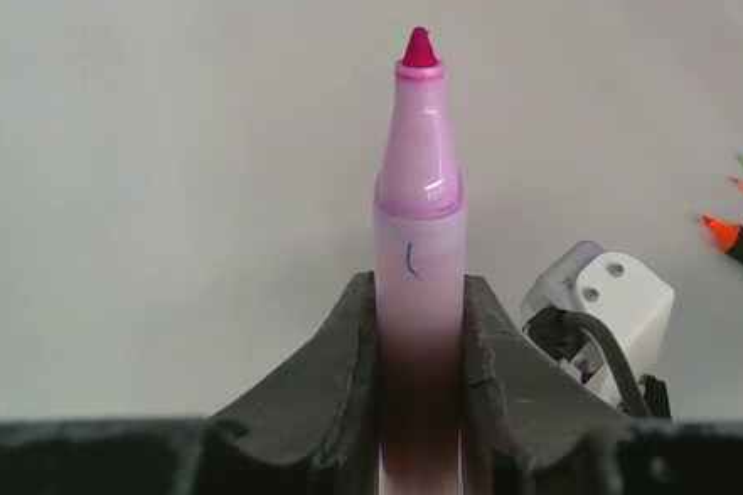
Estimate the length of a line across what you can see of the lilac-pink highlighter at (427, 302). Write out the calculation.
Real size ≈ 1.4 cm
Opposite edges: (376, 302), (462, 302)
Size in pixels = 462 - 376 = 86 px
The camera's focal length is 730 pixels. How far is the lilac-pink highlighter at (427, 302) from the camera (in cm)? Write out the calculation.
Distance from the camera = focal length · real size / size in pixels = 730 · 1.4 / 86 = 11.9 cm
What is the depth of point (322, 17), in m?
0.57
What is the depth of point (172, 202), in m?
0.46
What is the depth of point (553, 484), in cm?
4.6
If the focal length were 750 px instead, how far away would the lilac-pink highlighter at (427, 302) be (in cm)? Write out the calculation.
Distance from the camera = focal length · real size / size in pixels = 750 · 1.4 / 86 = 12.2 cm
